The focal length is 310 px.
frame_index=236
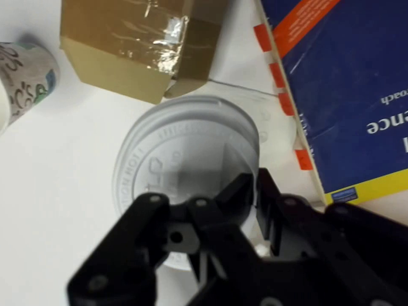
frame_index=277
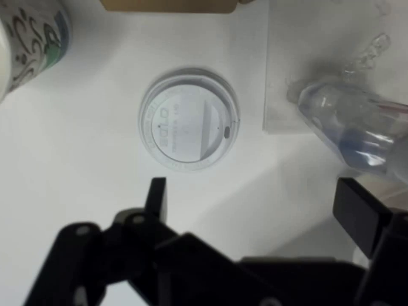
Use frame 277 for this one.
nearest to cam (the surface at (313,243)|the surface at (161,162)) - The surface at (161,162).
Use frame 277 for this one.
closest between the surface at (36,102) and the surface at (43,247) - The surface at (36,102).
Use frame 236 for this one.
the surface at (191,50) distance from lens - 28.1 centimetres.
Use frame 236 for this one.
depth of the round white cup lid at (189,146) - 15.7 centimetres.
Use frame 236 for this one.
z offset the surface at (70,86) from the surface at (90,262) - 27.2 centimetres.
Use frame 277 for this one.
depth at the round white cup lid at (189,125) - 26.9 centimetres.
